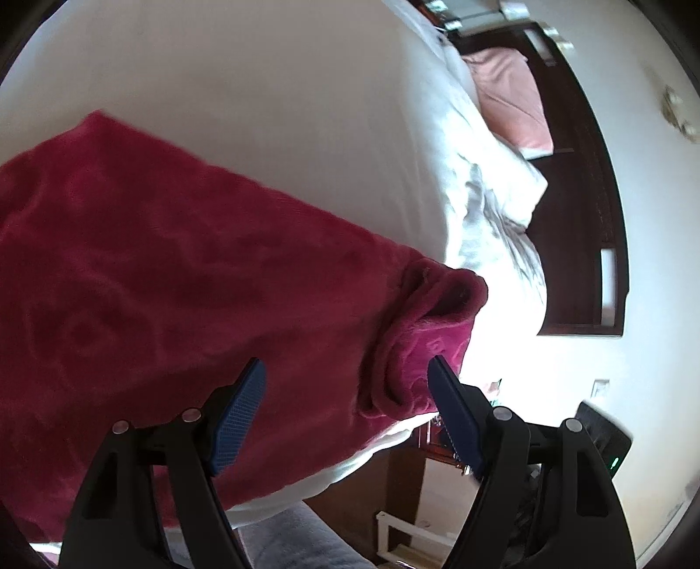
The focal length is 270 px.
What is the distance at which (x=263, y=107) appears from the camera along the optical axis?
156 mm

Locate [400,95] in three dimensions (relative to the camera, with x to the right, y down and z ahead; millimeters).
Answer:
(68, -250, 273)

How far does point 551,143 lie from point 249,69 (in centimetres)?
124.9

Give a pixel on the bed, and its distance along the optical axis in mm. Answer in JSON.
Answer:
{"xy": [271, 88], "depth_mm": 156}

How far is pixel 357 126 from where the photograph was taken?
0.742ft

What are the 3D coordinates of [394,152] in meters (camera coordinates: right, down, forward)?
(0.054, -0.157, 0.273)

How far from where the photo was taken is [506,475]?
4.6 centimetres

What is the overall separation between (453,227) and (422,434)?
92.2 cm

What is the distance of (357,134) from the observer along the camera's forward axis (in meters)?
0.228

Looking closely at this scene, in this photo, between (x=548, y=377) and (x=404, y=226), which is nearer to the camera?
(x=404, y=226)

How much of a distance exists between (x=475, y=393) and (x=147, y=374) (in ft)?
0.483

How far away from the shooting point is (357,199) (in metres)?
0.236

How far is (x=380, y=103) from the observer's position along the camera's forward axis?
24.7 cm

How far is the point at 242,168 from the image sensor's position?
15.6 centimetres

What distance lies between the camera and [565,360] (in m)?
0.844

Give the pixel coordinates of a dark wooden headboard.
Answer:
[578,245]

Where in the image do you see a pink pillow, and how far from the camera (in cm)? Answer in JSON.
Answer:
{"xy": [512, 96], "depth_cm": 75.8}

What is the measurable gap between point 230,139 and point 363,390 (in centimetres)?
21.5

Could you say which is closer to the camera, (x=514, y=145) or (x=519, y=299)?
(x=519, y=299)

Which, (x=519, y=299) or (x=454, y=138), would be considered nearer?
(x=454, y=138)
